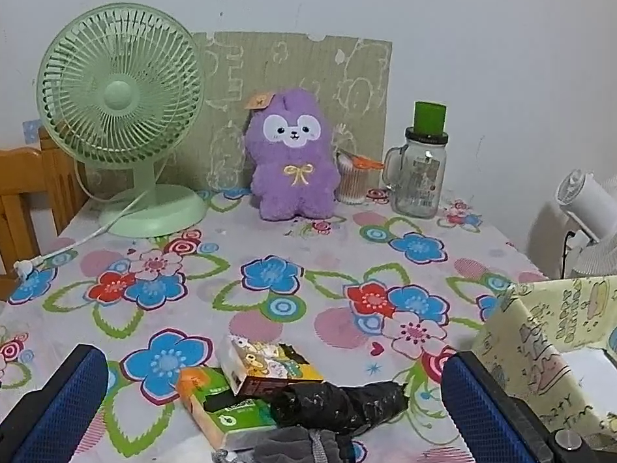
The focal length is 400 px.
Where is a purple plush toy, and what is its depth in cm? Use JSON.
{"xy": [287, 135], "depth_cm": 61.5}
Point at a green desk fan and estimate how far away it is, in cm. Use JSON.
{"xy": [121, 76], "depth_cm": 42.3}
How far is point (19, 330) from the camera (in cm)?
36.2
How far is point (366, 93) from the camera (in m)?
0.691
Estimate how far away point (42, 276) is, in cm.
46.0
